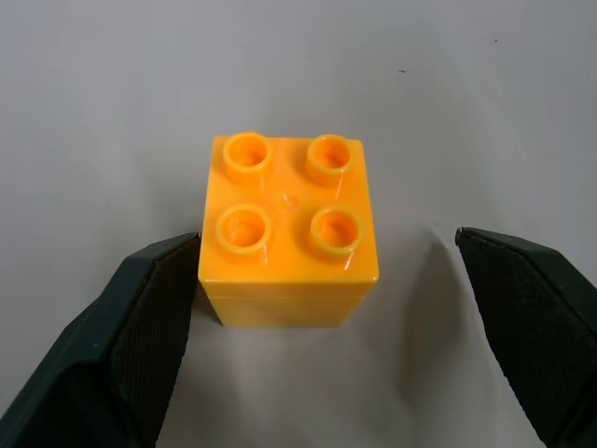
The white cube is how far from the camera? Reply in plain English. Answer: I'd need a view that shows the white cube, and this one doesn't.
Where in the image can you see the yellow-orange cube? Answer: 290,229
